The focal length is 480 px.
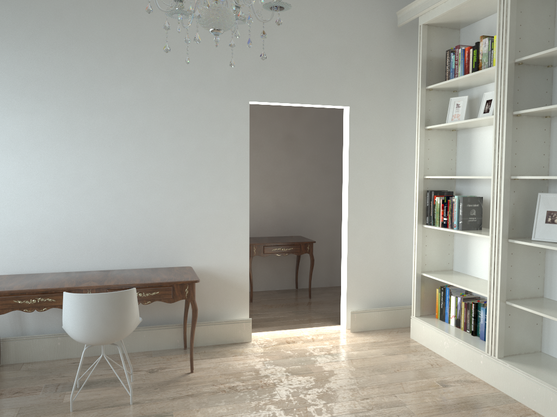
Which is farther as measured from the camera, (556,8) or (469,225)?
(469,225)

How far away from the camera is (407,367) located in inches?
138

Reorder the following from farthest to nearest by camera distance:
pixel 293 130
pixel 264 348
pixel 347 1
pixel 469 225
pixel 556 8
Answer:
pixel 293 130
pixel 347 1
pixel 264 348
pixel 469 225
pixel 556 8

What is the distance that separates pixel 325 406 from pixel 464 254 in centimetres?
189

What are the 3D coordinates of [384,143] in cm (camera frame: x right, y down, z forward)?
(96, -59, 437)

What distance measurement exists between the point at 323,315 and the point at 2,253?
288 centimetres

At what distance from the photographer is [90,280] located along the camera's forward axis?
330 cm

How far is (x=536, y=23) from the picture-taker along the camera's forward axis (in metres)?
3.10

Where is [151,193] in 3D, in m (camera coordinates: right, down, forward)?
(-1.00, -0.12, 3.82)

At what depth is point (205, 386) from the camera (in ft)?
10.4

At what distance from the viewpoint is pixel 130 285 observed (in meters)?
3.20

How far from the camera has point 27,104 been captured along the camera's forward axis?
11.6 feet

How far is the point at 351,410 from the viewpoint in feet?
9.37

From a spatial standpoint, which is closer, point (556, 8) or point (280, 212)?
point (556, 8)

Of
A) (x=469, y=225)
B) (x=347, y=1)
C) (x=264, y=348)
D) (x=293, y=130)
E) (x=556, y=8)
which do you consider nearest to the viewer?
(x=556, y=8)

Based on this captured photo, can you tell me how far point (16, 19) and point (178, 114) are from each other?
4.28ft

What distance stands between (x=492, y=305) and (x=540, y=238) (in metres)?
0.54

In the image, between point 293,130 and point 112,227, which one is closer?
point 112,227

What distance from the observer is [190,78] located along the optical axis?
384cm

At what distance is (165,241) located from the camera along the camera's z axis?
3871mm

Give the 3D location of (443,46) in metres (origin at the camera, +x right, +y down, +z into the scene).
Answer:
(1.38, -1.35, 4.03)

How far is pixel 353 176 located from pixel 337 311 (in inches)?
58.9

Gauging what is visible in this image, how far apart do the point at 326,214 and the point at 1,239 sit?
361 centimetres
